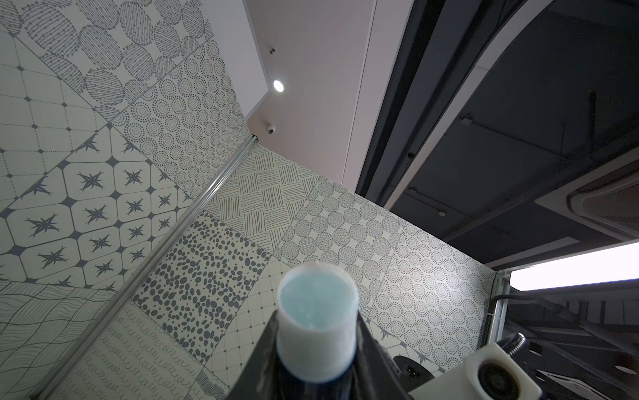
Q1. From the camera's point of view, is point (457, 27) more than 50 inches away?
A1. Yes

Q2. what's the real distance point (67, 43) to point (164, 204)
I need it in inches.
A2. 18

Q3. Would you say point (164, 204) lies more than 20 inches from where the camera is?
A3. Yes

